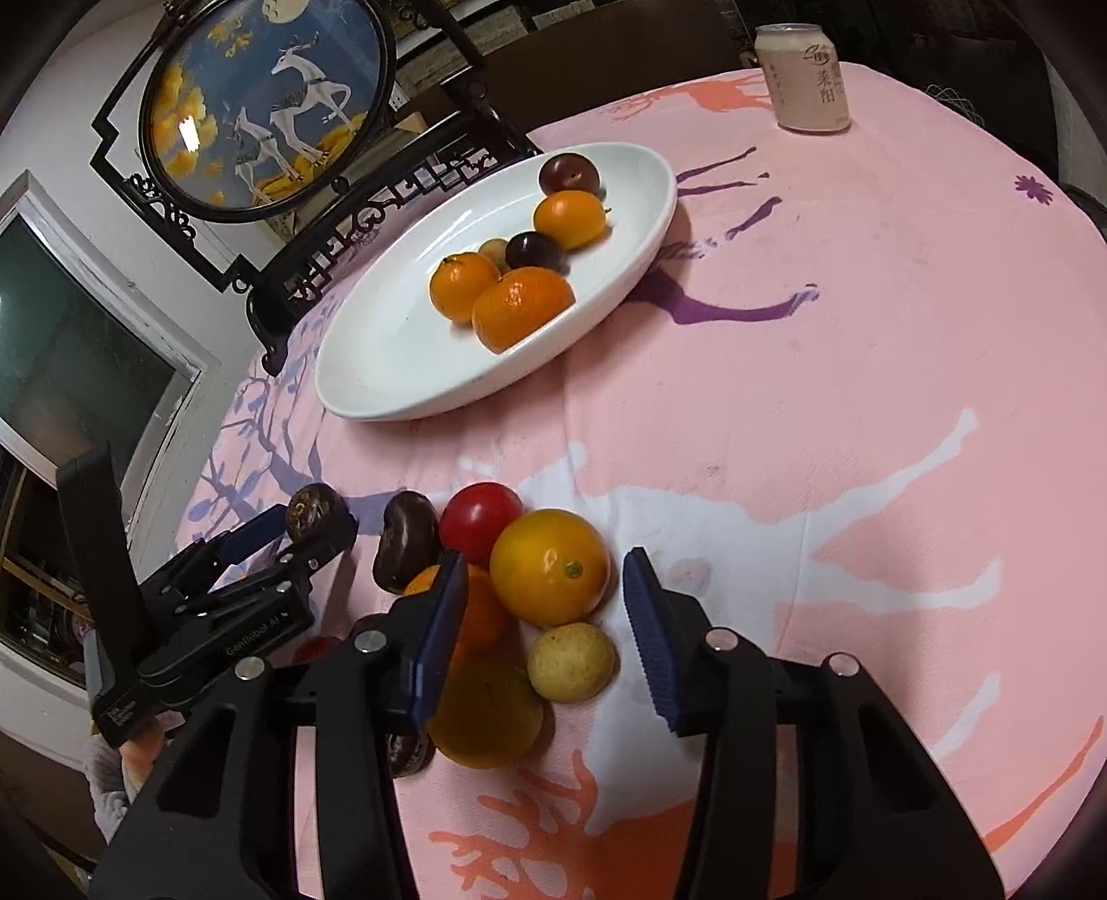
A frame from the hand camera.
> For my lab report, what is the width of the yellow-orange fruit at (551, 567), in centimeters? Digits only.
3.5
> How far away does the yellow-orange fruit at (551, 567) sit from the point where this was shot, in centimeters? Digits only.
11.2
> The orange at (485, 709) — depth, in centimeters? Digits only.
10.1
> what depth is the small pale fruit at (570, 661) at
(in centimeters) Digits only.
10.6
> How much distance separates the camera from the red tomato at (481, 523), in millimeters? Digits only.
141
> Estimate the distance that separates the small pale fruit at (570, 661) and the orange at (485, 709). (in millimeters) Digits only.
28
